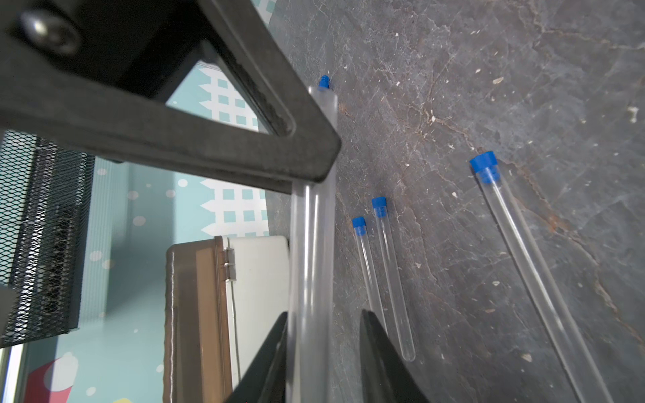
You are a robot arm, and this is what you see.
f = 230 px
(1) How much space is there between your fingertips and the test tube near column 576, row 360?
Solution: 0.165 m
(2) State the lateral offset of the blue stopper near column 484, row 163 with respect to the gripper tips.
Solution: 0.120 m right
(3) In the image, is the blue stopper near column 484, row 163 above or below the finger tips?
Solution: above
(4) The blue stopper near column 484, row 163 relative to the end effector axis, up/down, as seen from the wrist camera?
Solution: 0.032 m up
